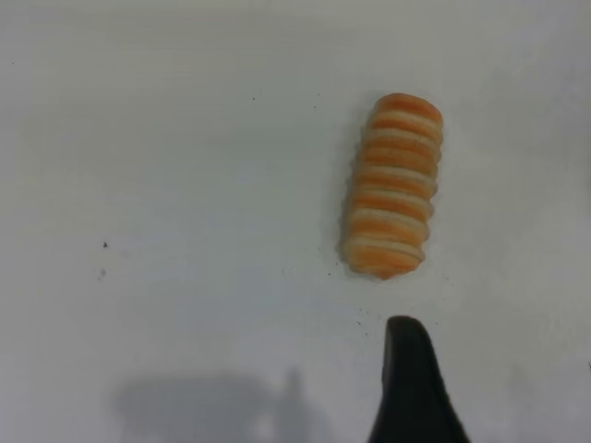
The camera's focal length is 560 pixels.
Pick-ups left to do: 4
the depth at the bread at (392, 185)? The distance between the lens and the bread at (392, 185) is 41.5cm.
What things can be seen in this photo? A striped bread-like item and a dark gripper finger are seen over a pale surface with small dark specks.
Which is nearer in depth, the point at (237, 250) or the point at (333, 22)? Between the point at (237, 250) and the point at (333, 22), the one that comes first in depth is the point at (237, 250).
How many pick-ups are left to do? 4 pick-ups
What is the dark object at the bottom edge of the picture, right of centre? A gripper finger
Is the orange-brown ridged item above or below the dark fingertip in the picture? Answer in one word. Above
